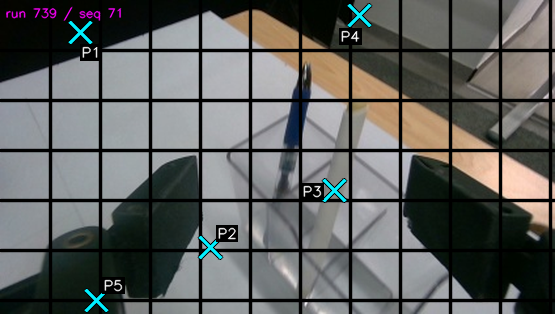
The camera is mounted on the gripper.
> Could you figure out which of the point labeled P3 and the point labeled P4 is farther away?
The point labeled P4 is deeper.
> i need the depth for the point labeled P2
Somewhere near 23.9 cm.
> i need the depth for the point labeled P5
I'd say 4.4 cm.
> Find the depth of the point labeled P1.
I'd say 76.3 cm.
